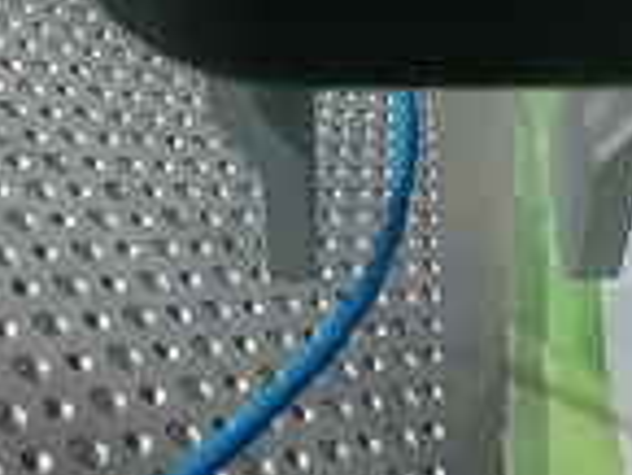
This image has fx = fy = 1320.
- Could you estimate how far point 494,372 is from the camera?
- About 0.425 m.
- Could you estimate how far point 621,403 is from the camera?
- About 0.454 m.
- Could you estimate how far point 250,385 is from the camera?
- About 0.354 m.
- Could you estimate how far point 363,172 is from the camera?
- About 0.511 m.
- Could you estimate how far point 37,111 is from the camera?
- About 0.425 m.
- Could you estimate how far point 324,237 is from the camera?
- About 0.446 m.
